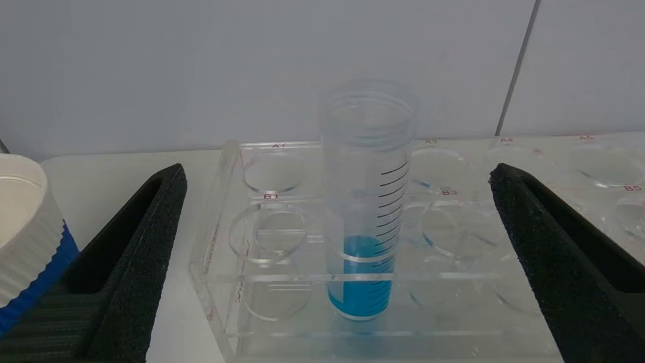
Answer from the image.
Input: What's the as-the-crow-flies distance from point (140, 45) to point (465, 35)? (Unit: inches)
Output: 9.0 inches
Input: Where in the image do you see the blue-pigment tube, and how far from the camera (in inches)? If something is missing from the image, reply NOT_FOUND.
Output: (367, 213), 5.0 inches
Input: I want to know how far point (17, 27) is from point (444, 127). (Unit: inches)
Output: 12.7 inches
Input: Find a rack and give the pixel. If something is missing from the image, reply NOT_FOUND.
Output: (262, 291)
